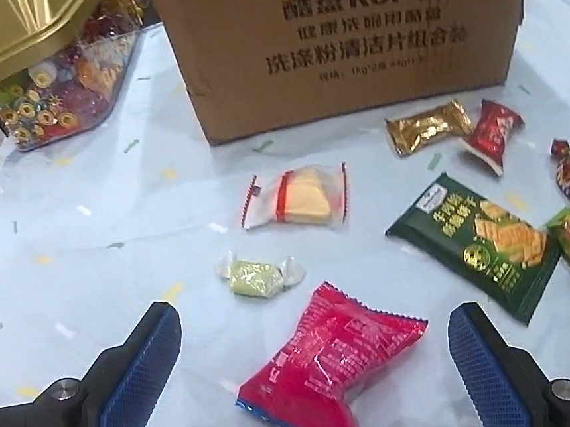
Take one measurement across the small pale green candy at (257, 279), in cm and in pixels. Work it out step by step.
Real span ≈ 2.8 cm
Edges: (229, 276), (282, 282)
Span in the image = √((282 - 229)² + (282 - 276)²) = 53 px
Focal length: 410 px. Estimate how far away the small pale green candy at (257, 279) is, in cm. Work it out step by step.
Distance = focal length · real span / span in the image = 410 · 2.8 / 53 = 21.7 cm
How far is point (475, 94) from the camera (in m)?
0.286
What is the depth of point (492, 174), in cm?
23.8
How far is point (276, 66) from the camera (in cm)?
24.1
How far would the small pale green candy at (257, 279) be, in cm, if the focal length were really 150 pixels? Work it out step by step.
Distance = focal length · real span / span in the image = 150 · 2.8 / 53 = 7.9 cm
